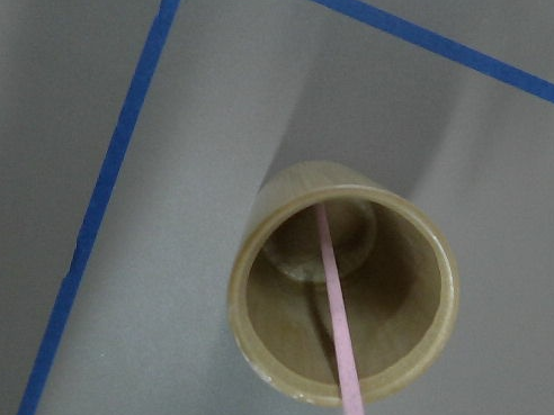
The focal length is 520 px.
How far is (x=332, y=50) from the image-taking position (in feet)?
0.964

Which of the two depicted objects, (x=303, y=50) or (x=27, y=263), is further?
(x=27, y=263)

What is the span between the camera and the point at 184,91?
0.979 feet

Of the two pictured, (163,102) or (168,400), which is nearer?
(163,102)

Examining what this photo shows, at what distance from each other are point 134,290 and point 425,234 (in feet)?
0.644

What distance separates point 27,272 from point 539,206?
0.310 meters

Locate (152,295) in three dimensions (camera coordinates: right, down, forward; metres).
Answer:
(-0.075, 0.053, 0.320)

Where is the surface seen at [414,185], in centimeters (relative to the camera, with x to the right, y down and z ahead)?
(8.3, -1.4, 30.8)

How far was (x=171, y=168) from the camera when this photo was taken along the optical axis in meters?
0.306

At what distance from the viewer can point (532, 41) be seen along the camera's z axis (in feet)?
0.958

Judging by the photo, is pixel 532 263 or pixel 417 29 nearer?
pixel 417 29

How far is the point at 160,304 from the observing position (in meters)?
0.322

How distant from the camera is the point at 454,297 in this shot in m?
0.190

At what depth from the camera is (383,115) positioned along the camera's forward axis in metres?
0.300

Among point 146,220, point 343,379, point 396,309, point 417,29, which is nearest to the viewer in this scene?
point 343,379

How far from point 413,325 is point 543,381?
18.0 cm

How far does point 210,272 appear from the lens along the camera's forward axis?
1.042 ft

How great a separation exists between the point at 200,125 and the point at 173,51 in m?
0.043

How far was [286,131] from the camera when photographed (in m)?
0.302

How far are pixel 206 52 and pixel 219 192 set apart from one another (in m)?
0.080

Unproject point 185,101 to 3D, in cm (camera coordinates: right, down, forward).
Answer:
(-5.2, -6.0, 30.0)

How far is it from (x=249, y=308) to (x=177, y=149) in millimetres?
138

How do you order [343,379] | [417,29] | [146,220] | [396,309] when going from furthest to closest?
[146,220]
[417,29]
[396,309]
[343,379]
